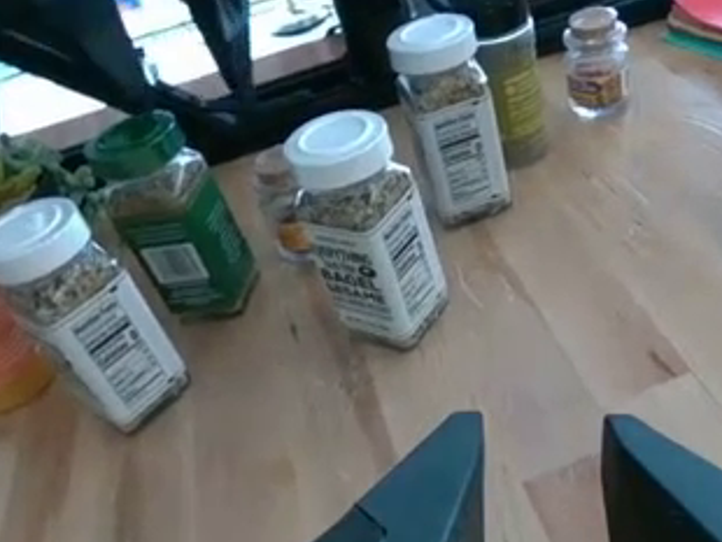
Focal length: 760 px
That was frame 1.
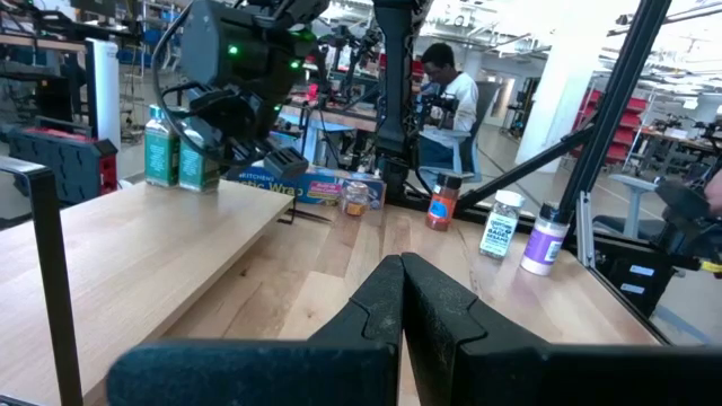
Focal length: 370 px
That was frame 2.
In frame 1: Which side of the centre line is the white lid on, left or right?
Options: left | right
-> left
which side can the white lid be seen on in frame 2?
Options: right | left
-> right
